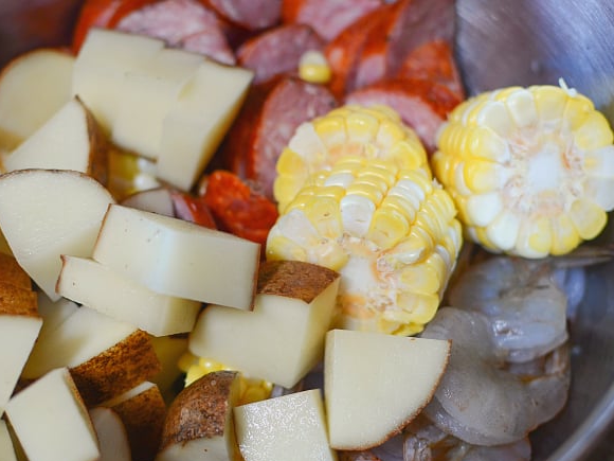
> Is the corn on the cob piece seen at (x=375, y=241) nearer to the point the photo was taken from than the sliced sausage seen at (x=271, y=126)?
yes
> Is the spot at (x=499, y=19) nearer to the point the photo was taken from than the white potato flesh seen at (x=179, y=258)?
no
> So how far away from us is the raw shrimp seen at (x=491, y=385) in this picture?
The camera is 27.1 centimeters from the raw shrimp seen at (x=491, y=385).
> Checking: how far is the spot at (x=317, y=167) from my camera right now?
30.7 centimeters from the camera.
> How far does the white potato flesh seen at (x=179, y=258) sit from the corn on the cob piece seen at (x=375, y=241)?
Just about 5.3 centimeters.
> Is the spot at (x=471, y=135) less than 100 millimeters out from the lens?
no
